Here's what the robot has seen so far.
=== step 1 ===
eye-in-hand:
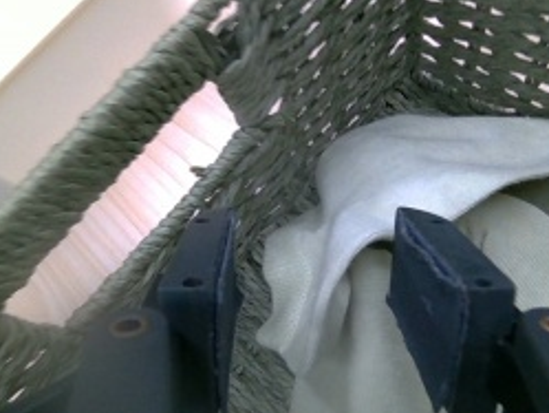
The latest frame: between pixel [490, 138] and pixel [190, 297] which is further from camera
Pixel [490, 138]
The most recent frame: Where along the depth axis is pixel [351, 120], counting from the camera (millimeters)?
199 mm
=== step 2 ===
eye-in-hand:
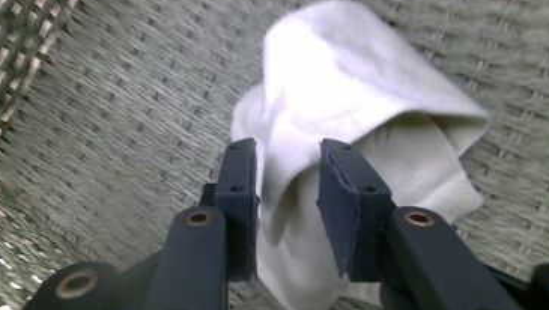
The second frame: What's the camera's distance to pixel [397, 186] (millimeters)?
135 mm
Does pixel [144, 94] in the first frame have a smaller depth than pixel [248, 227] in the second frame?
No
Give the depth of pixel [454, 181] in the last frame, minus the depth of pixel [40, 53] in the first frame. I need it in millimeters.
-51 mm
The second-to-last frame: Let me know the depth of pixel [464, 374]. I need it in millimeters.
73 mm
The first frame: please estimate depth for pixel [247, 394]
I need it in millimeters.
181 mm
